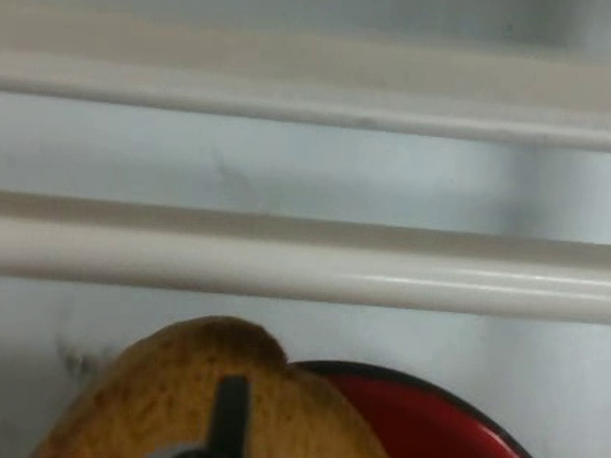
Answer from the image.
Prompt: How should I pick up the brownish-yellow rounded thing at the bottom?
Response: Grip it gently around its sides.

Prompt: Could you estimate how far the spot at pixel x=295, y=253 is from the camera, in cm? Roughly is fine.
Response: The spot at pixel x=295, y=253 appears at a camera distance of 22 cm.

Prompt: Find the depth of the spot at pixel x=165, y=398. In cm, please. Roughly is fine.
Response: The z-distance from the camera to the spot at pixel x=165, y=398 is 23 cm.

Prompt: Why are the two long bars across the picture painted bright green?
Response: They aren't green; the bars are a pale cream or off-white colour.

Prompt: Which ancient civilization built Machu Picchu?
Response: The Inca built Machu Picchu in the 15th century.

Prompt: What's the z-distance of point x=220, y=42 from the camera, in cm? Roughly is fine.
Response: In camera coordinates, point x=220, y=42 has a depth of 21 cm.

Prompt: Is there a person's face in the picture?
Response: No, no face is visible.

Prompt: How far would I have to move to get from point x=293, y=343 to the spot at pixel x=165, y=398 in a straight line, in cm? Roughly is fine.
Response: distance from point x=293, y=343 to the spot at pixel x=165, y=398 is roughly 11 cm

